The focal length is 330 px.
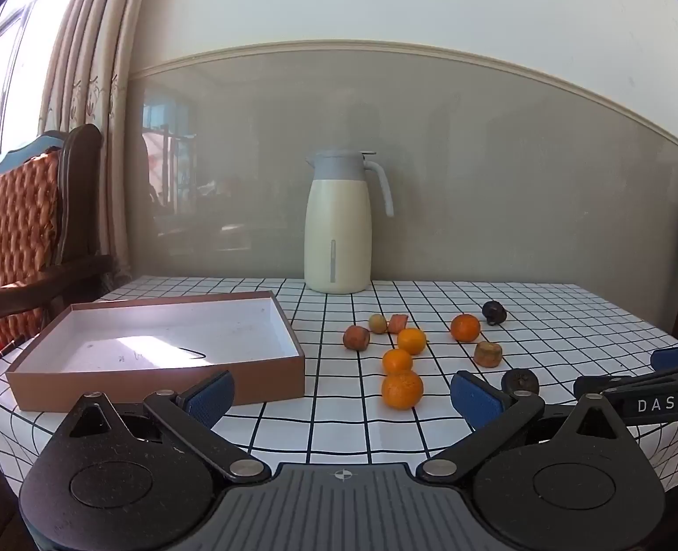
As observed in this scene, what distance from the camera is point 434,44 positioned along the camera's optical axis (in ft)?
2.075

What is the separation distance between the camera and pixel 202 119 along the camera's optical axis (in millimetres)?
677

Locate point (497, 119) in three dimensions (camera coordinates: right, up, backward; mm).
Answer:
(377, 381, -665)

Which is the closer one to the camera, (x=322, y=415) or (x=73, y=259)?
(x=322, y=415)

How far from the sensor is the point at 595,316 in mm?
507

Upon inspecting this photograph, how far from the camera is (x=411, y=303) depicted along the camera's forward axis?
23.11 inches

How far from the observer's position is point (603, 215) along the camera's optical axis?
0.705m

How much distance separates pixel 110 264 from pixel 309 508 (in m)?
0.850

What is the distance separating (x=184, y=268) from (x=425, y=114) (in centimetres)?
68.1

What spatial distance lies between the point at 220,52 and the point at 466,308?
802 mm

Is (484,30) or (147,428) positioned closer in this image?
(147,428)

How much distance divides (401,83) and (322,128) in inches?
8.43

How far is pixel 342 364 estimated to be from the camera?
0.370 meters

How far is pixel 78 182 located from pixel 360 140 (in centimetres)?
67.2

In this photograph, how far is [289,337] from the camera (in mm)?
349

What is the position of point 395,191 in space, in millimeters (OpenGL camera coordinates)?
(125, 187, -713)

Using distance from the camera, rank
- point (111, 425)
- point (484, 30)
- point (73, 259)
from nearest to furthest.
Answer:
point (111, 425)
point (73, 259)
point (484, 30)

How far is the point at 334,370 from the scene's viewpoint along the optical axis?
0.358m

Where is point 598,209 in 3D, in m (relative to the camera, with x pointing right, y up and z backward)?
(0.728, 0.198, -0.703)

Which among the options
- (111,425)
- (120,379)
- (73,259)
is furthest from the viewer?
(73,259)

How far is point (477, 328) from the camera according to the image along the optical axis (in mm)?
418

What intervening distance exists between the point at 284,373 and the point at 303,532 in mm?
258
